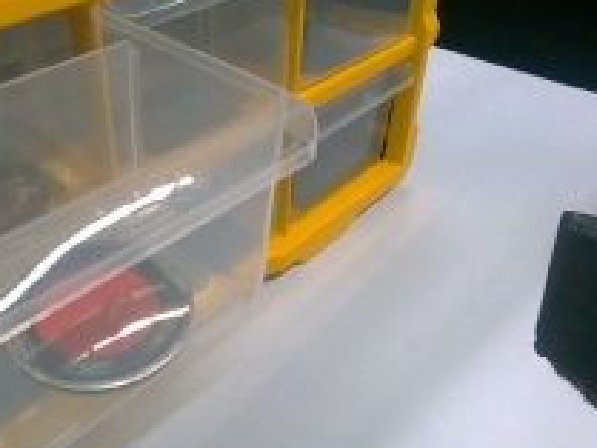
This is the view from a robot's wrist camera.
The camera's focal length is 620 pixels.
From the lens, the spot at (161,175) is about 0.140 m away.
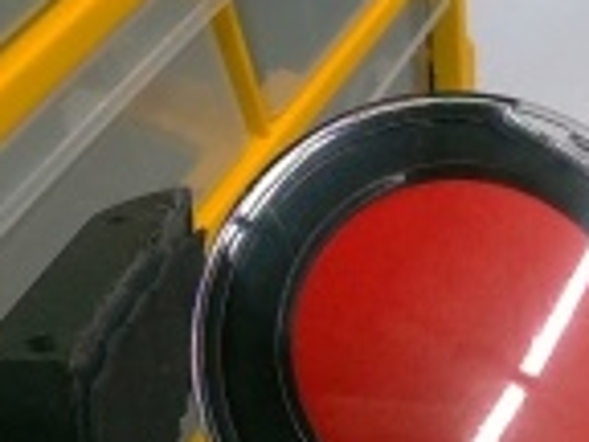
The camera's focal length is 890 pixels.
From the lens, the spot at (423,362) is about 0.083 m away.
